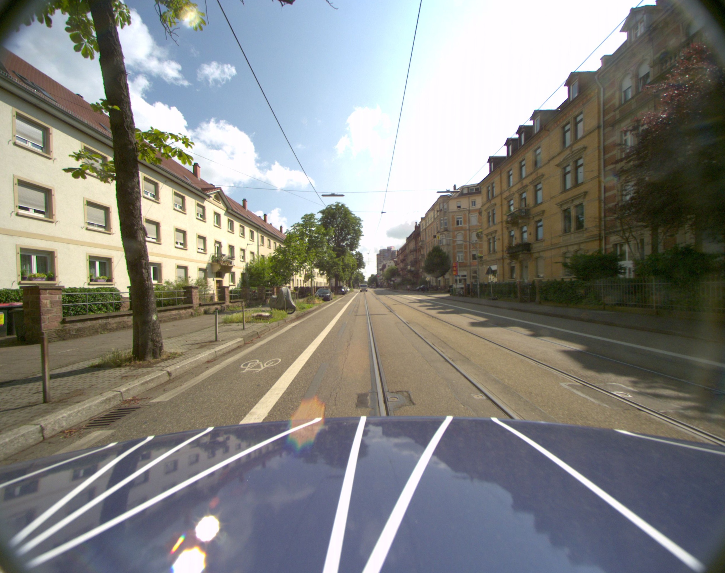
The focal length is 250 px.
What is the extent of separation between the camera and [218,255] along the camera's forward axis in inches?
977

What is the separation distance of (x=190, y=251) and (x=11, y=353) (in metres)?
17.0

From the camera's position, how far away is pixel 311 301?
23.4 m

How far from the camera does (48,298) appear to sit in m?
7.10

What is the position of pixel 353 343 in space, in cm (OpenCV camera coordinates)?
(-31, 157, 741)

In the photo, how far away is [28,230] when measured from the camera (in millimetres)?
11284

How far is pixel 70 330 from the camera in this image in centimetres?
761

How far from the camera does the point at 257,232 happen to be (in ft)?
117

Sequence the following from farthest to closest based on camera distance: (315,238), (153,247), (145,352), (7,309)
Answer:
(315,238), (153,247), (7,309), (145,352)

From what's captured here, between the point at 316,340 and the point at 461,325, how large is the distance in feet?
18.7

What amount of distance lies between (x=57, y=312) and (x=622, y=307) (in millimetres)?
20645

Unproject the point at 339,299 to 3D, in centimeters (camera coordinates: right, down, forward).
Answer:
(-304, 131, 3190)

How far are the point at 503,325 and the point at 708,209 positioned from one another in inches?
230

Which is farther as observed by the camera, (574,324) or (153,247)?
(153,247)

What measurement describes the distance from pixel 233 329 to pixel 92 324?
407cm

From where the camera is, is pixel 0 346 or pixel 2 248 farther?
pixel 2 248

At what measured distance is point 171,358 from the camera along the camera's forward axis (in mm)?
5891

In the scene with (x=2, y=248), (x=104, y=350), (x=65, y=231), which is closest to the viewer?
(x=104, y=350)

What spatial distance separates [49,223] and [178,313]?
737 centimetres

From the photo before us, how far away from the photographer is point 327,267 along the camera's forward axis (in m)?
34.9

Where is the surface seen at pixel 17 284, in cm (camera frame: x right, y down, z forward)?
(-1479, -19, 1087)

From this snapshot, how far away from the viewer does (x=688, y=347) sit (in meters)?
6.23
